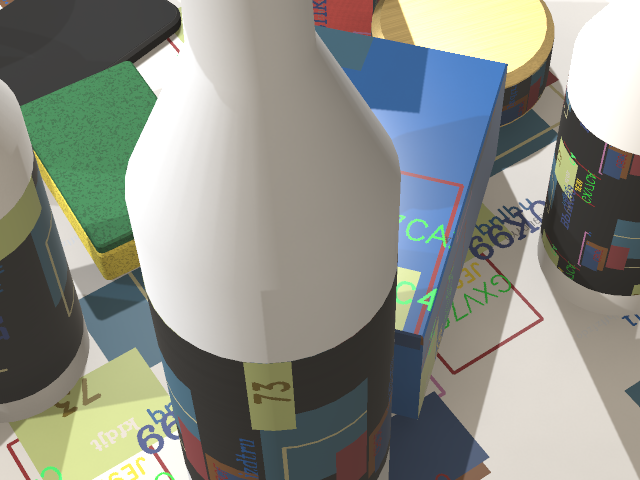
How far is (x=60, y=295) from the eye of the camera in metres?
0.501

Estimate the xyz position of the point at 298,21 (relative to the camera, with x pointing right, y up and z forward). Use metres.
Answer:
(-0.005, 0.050, 0.304)

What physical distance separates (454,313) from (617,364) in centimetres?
7.0

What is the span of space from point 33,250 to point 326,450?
13.1 centimetres

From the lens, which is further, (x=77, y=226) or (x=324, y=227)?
(x=77, y=226)

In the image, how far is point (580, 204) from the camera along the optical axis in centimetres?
51.1

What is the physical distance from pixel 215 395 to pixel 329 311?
0.181 ft

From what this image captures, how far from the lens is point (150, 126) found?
1.129 feet

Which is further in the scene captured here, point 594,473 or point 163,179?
point 594,473

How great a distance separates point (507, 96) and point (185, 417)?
24.8cm

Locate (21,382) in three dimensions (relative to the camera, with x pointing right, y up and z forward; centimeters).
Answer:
(-11.5, -5.5, 51.1)

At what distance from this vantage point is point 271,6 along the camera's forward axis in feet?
0.965

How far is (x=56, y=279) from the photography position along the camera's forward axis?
0.494 m

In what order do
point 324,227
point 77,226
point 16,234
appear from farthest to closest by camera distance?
point 77,226 → point 16,234 → point 324,227

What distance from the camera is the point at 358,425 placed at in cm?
41.9

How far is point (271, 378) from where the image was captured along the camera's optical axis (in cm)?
37.6

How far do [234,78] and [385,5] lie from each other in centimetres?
32.1

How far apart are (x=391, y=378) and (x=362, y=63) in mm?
174

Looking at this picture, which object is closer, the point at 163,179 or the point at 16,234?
the point at 163,179

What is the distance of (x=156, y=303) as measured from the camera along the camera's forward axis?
37.5cm

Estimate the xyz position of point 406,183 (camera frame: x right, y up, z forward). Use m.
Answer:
(0.034, 0.022, 0.520)

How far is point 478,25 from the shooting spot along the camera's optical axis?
60.9 cm

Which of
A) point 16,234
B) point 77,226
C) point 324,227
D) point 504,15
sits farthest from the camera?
point 504,15
